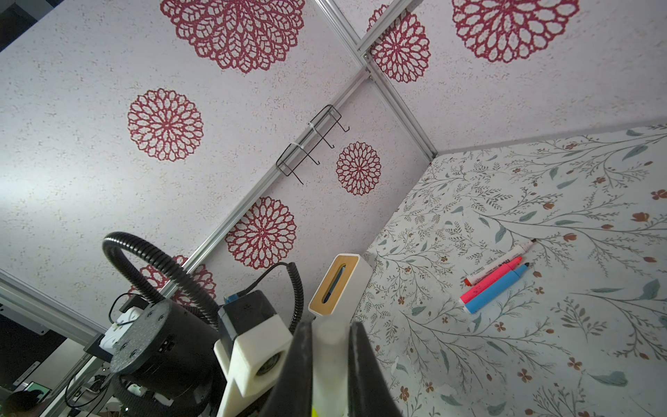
Input: Can you tell if the white-and-red pen at (499, 262) is closer to the camera than the translucent white pen cap at (330, 346)? Reply YES or NO.
Output: NO
Input: Can you tell if pixel (442, 353) is closer to the camera than pixel (138, 189)? Reply YES or NO.
Output: YES
Input: Can you tell if pixel (451, 258) is closer to the camera than pixel (142, 354)? Reply YES or NO.
Output: NO
Input: Can you tell if pixel (403, 249) is closer to the camera than pixel (247, 367)? Reply YES or NO.
Output: NO
